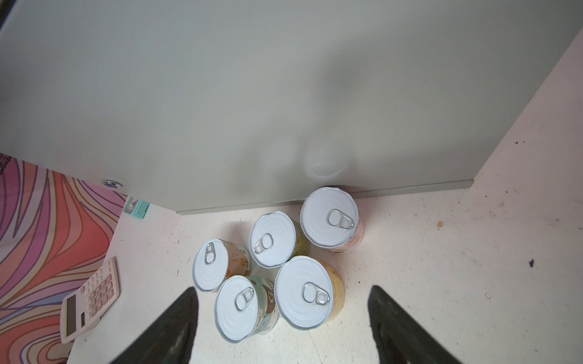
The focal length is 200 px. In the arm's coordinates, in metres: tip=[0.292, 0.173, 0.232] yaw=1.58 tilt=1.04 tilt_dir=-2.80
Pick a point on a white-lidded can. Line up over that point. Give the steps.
White-lidded can: at (332, 225)
Where the gripper would land: (357, 296)
Gap right in the picture ≈ -0.006 m
Gap up in the picture ≈ 0.073 m
Picture right, in the arm's axes = (cos(yaw), sin(yaw)) = (cos(1.58), sin(1.58)) = (-0.009, 1.000)
Picture up, in the arm's axes = (-sin(yaw), cos(yaw)) = (-1.000, -0.009)
Move = gap right × picture right + gap up × picture up = -0.006 × (-0.009, 1.000) + 0.073 × (-1.000, -0.009) = (-0.073, -0.007) m
Goal = tip + move = (0.292, 0.173) + (-0.073, -0.007) = (0.219, 0.166) m
Length of the move = √((-0.073)² + (-0.007)²) = 0.073 m
Lined up before moving (within 0.02 m)? 0.073 ≥ 0.02, so no
